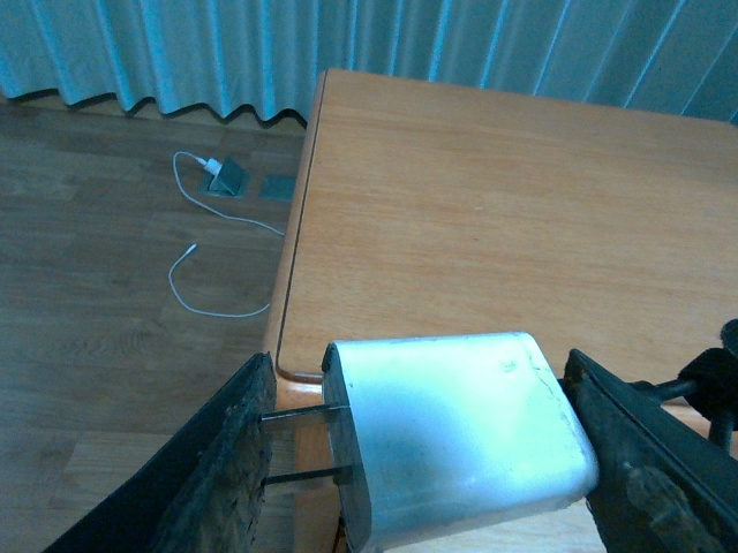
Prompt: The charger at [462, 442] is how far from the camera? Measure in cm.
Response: 8.1 centimetres from the camera.

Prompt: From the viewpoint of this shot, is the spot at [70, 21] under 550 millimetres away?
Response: no

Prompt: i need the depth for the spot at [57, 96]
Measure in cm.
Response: It's about 137.9 centimetres away.

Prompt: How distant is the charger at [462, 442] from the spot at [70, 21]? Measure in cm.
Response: Just about 157.7 centimetres.

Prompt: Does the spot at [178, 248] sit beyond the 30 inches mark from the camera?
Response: yes

